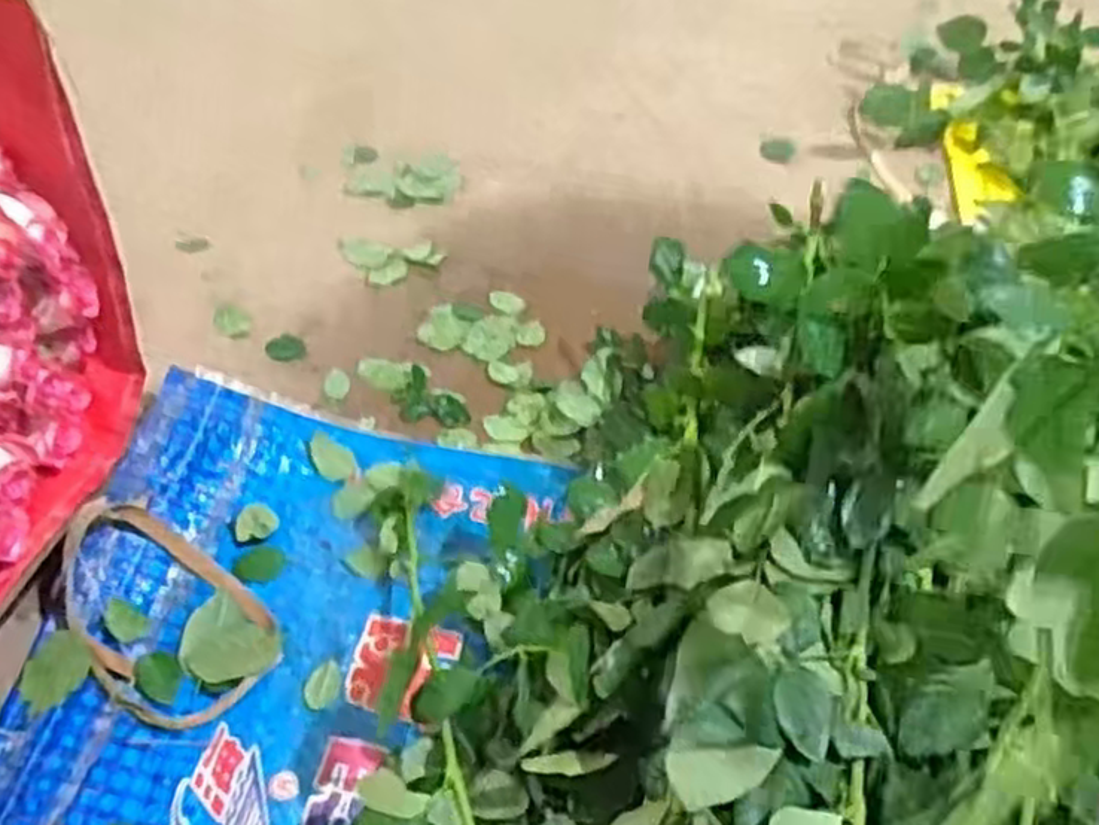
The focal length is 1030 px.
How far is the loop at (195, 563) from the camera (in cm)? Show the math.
Opposite edges: (65, 527), (239, 701)
Physical span ≈ 16.9 cm
Span in the image = sqrt((239 - 65)^2 + (701 - 527)^2) = 246 px
Distance = focal length * physical span / span in the image = 1030 * 16.9 / 246 = 70.8 cm
